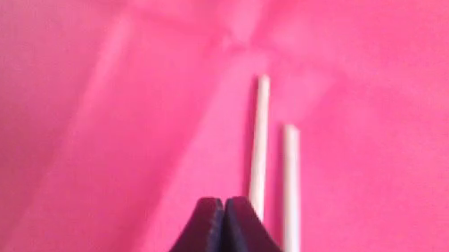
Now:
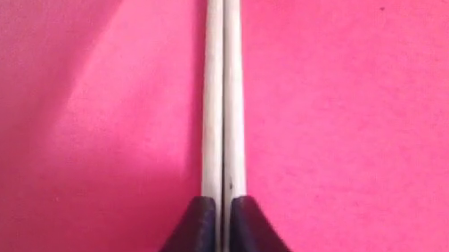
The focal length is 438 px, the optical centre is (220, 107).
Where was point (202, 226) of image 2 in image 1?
on the gripper
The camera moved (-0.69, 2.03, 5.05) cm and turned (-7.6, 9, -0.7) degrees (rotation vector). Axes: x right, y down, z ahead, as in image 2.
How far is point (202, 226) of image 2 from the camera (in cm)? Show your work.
Match in image 1: it moves with the camera, so can't triangulate
Depth ~ 9.7 cm
